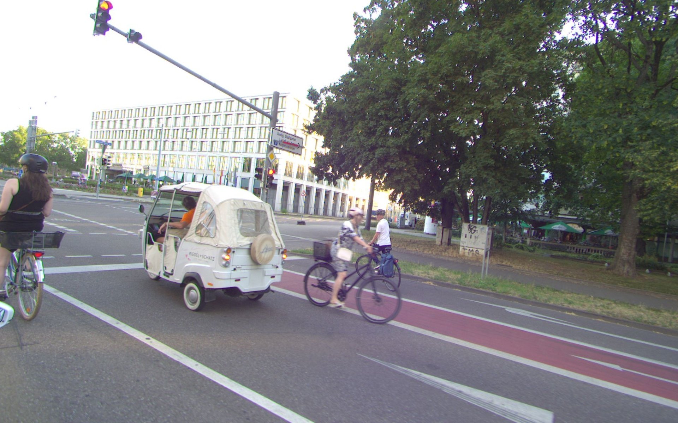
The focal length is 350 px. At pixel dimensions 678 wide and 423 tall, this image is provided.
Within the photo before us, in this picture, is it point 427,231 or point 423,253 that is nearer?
point 423,253

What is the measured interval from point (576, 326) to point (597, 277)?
8679 millimetres

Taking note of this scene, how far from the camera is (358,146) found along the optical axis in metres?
15.2

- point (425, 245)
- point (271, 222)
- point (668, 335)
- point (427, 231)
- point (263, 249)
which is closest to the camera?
point (263, 249)

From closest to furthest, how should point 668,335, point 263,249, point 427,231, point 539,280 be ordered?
1. point 263,249
2. point 668,335
3. point 539,280
4. point 427,231

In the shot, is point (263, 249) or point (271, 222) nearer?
point (263, 249)

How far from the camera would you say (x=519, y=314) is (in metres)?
7.51

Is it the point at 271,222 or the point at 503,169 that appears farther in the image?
the point at 503,169

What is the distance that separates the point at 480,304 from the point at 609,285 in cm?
796

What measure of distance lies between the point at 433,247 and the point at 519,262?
4173mm

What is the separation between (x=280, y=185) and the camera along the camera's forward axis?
2729 inches

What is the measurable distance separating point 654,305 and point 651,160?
4.54 m

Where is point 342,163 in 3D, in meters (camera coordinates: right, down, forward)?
(0.11, -3.01, 18.97)

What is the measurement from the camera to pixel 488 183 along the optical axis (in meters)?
13.0

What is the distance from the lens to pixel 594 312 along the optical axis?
841 cm

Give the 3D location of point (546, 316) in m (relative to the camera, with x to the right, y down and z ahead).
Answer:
(4.57, 2.05, 7.72)

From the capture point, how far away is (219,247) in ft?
15.0

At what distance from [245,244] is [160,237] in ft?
6.88

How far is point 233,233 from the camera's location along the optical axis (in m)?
4.72

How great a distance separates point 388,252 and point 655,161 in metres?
7.16

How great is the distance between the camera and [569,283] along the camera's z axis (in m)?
12.8

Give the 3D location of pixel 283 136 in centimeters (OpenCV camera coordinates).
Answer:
(-248, -353, 1519)

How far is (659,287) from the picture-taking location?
1295cm
